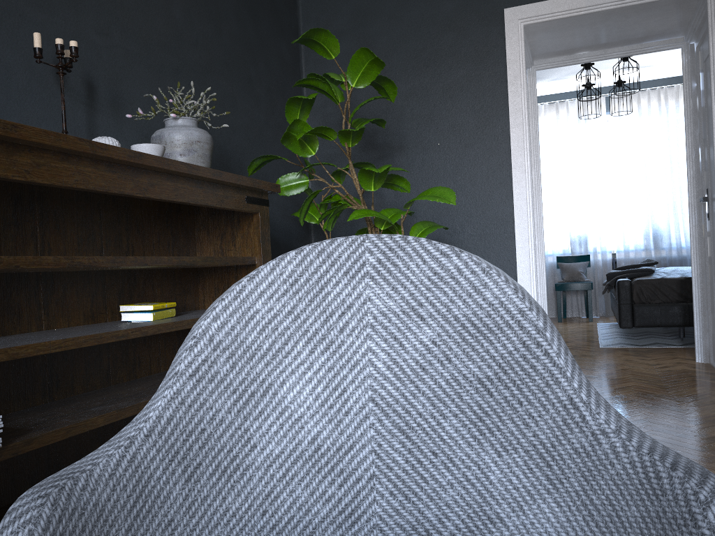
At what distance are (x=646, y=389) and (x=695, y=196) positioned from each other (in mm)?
1535

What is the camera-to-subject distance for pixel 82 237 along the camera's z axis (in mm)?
2261

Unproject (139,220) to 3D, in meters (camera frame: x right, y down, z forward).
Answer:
(-0.90, -0.24, 2.55)

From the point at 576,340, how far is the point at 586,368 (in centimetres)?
152

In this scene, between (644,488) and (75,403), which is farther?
(75,403)

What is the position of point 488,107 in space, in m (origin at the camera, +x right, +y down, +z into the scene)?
(0.80, -1.04, 3.79)

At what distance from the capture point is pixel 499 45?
376 cm

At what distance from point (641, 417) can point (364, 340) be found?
8.33ft

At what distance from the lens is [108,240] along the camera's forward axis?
2.38 m

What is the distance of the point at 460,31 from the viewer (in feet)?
12.6

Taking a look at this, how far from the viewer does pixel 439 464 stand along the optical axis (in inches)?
30.4

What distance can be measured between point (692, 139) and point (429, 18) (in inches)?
77.9

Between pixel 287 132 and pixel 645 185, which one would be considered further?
pixel 645 185

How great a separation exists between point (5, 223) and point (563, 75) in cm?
704

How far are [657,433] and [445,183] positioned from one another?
1.93 meters

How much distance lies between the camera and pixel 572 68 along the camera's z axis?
7313 mm

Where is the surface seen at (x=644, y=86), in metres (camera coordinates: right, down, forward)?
(3.61, -2.42, 7.80)

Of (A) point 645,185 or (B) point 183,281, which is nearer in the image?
(B) point 183,281

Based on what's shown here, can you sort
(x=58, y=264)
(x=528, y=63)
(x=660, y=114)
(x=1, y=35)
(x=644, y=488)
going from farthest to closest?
(x=660, y=114) → (x=528, y=63) → (x=1, y=35) → (x=58, y=264) → (x=644, y=488)

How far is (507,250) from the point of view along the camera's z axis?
12.4ft

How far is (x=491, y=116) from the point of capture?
3.79 m

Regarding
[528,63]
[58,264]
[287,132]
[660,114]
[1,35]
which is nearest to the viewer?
[58,264]

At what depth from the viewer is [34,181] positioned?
1620mm
